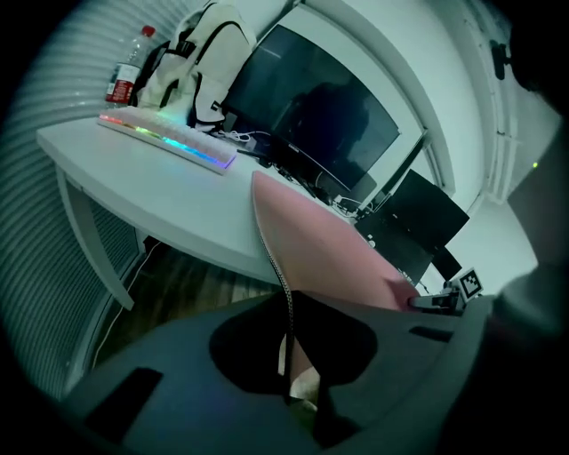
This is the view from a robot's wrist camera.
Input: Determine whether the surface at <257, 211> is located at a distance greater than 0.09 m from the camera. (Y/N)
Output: Y
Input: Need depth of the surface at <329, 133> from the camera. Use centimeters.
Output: Around 41.9 cm.
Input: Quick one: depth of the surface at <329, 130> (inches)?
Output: The depth is 16.1 in.
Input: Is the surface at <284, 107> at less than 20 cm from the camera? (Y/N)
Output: N
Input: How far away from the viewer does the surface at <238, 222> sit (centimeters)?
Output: Maybe 14.7 cm.
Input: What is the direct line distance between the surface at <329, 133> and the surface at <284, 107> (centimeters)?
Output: It comes to 18.3 cm.
